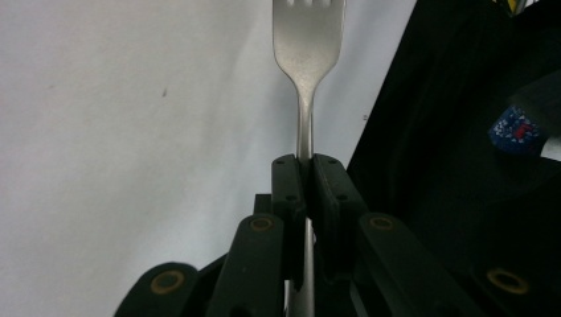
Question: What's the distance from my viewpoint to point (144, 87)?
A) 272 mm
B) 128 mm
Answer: B

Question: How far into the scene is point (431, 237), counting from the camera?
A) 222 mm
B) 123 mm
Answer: A

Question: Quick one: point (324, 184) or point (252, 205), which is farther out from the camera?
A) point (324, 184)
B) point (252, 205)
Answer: B

